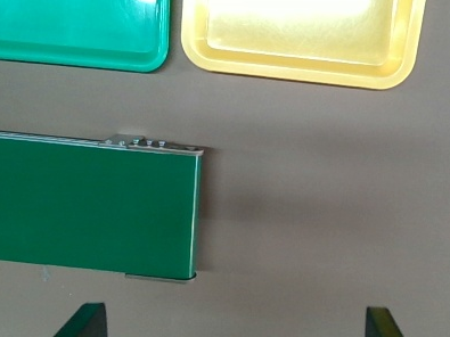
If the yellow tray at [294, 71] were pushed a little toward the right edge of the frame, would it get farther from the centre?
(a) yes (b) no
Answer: a
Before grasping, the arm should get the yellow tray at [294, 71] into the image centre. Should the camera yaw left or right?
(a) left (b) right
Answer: b
